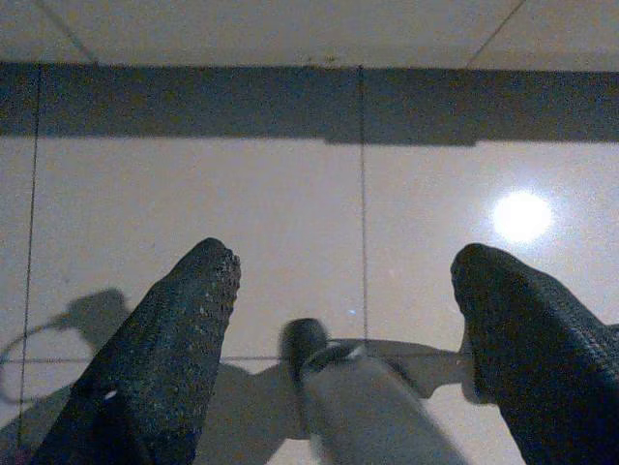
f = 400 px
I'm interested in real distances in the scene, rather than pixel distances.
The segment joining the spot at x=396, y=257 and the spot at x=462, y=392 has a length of 24.6 cm.
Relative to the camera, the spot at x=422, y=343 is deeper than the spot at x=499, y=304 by 56.7 cm.
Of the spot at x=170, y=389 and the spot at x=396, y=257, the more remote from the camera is the spot at x=396, y=257.
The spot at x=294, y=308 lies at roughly 64.8 cm from the camera.
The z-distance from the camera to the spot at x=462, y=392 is 64.4 cm.
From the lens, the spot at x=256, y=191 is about 66.4 cm away.
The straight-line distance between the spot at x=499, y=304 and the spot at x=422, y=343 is 60.9 cm.
